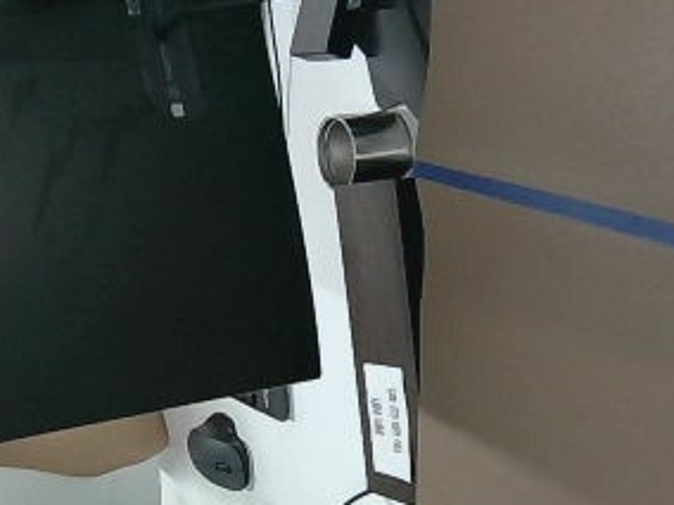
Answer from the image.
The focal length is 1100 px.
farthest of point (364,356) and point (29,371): point (364,356)
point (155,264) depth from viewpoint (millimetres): 645
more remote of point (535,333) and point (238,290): point (238,290)
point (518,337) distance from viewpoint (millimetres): 577
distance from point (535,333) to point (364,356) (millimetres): 231
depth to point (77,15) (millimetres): 646
